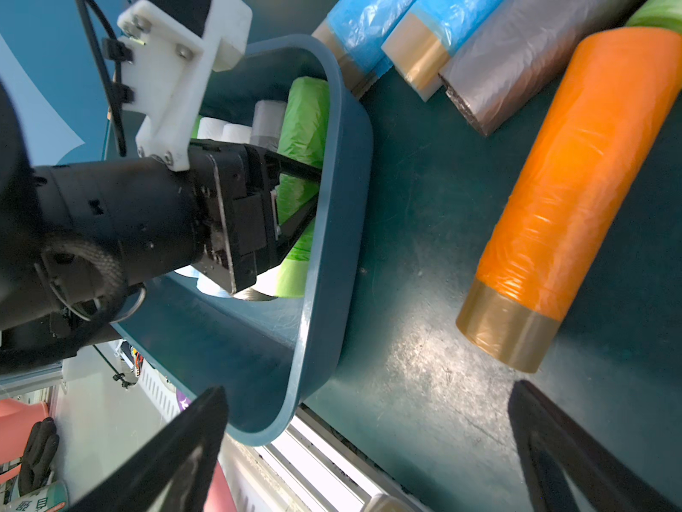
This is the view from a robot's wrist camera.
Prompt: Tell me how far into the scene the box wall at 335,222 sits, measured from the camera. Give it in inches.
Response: 6.8 inches

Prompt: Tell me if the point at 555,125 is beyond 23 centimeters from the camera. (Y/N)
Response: N

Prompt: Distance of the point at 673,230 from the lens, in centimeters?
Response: 13.0 centimeters

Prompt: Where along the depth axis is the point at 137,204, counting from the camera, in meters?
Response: 0.125 meters

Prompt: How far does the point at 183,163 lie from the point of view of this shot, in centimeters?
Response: 13.4 centimeters

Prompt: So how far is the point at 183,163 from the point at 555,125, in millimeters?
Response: 175 millimeters

